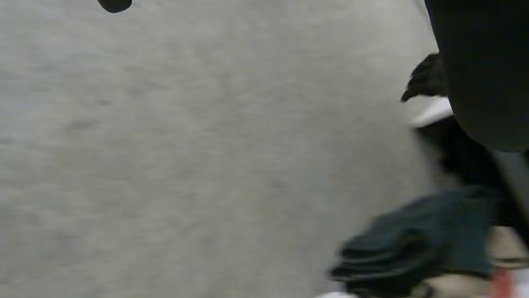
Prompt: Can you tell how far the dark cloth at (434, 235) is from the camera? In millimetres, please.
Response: 508 millimeters

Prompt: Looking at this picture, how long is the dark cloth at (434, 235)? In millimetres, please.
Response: 227 millimeters

